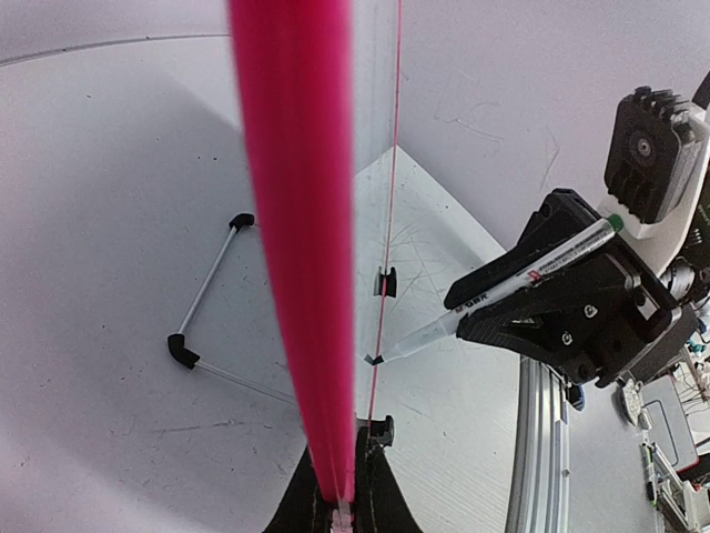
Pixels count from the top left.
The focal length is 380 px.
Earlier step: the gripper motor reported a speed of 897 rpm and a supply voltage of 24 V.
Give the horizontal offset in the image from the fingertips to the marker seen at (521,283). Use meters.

0.074 to the right

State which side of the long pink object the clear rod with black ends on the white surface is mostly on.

The clear rod with black ends is mostly to the left of the long pink object.

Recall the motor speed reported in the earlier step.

897 rpm

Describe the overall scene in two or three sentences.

A long, bright pink object runs down the middle of the view, close to the camera, above a scuffed white surface. Clear rods with black corner pieces lie on the surface behind it. On the right, a black robotic gripper is holding a pen-like object, with more equipment in the background.

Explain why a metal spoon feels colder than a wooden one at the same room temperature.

Metal conducts heat away from your hand faster than wood does.

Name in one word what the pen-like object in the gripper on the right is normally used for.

Writing

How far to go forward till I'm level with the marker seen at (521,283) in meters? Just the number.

0.068

